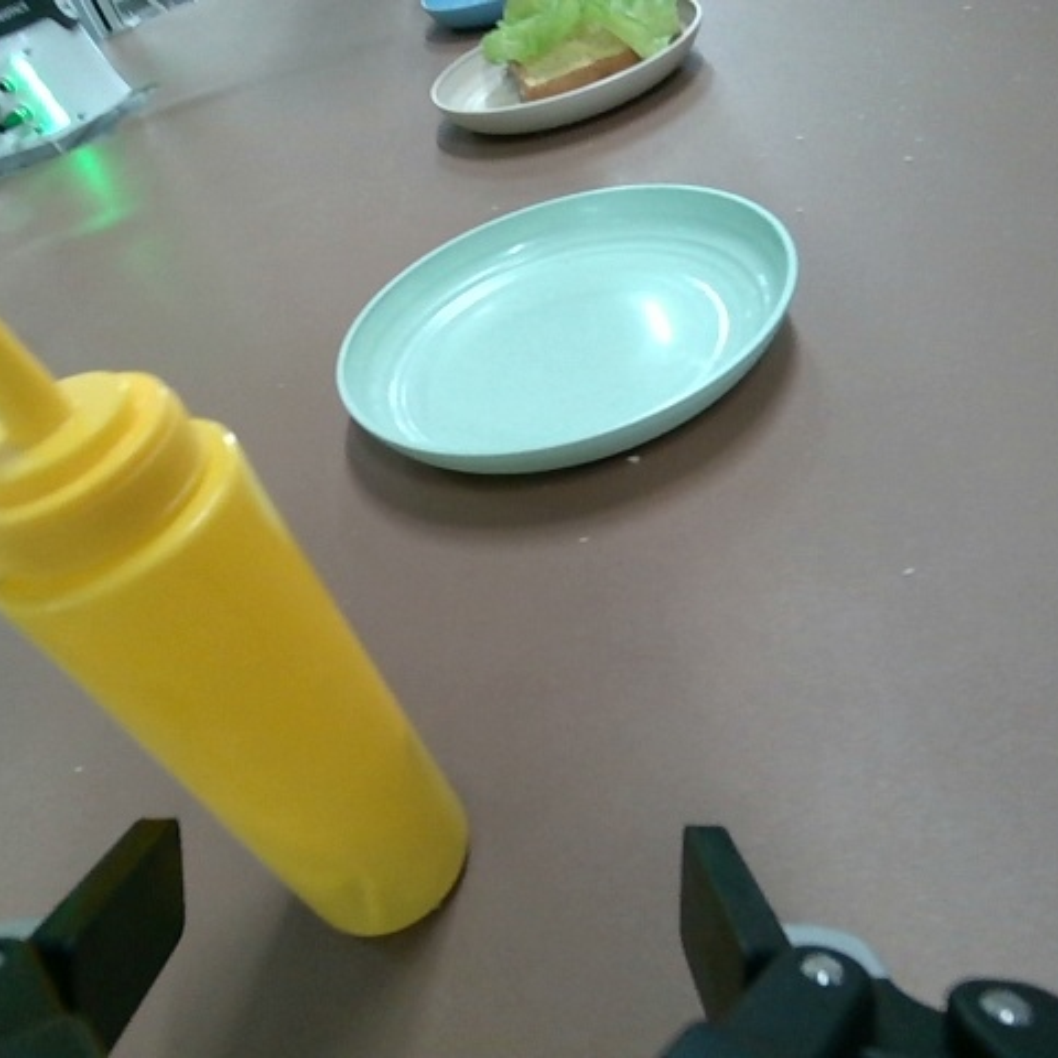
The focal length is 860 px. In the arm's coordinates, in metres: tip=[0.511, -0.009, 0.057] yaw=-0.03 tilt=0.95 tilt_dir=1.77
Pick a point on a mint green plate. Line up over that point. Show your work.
Mint green plate: pixel (569, 331)
Spot straight below the gripper: (527, 952)
Offset right in the image ≈ 0.031 m
Offset up in the image ≈ 0.259 m
Image right, in the arm's axes = (cos(yaw), sin(yaw)) = (cos(-0.03), sin(-0.03)) = (1.000, -0.030)
Image up, in the arm's axes = (-sin(yaw), cos(yaw)) = (0.030, 1.000)
Move = offset right × image right + offset up × image up = 0.031 × (1.000, -0.030) + 0.259 × (0.030, 1.000) = (0.039, 0.258) m
Target = tip + move = (0.511, -0.009) + (0.039, 0.258) = (0.550, 0.249) m
Length of the move = √(0.039² + 0.258²) = 0.261 m
Lined up already (within 0.02 m)? 0.261 ≥ 0.02, so no
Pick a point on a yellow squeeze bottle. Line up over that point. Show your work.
Yellow squeeze bottle: pixel (203, 640)
Spot straight below the gripper: (527, 952)
Offset right in the image ≈ -0.020 m
Offset up in the image ≈ 0.012 m
Image right, in the arm's axes = (cos(yaw), sin(yaw)) = (cos(-0.03), sin(-0.03)) = (1.000, -0.030)
Image up, in the arm's axes = (-sin(yaw), cos(yaw)) = (0.030, 1.000)
Move = offset right × image right + offset up × image up = -0.020 × (1.000, -0.030) + 0.012 × (0.030, 1.000) = (-0.020, 0.013) m
Target = tip + move = (0.511, -0.009) + (-0.020, 0.013) = (0.491, 0.004) m
Length of the move = √((-0.020)² + 0.013²) = 0.024 m
Lined up already (within 0.02 m)? 0.024 ≥ 0.02, so no
